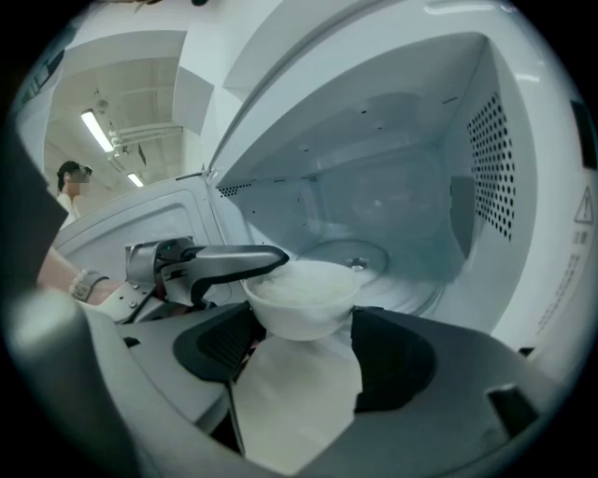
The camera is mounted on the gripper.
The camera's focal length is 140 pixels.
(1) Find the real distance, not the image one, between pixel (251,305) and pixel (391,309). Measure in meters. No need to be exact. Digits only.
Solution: 0.13
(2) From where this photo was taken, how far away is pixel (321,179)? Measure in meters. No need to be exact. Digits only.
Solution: 0.34
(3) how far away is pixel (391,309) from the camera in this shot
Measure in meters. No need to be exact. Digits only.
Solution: 0.12
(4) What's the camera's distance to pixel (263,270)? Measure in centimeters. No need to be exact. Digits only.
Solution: 12
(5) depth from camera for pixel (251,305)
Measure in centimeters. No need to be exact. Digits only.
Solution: 8
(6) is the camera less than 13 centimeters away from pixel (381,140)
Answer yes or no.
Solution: no
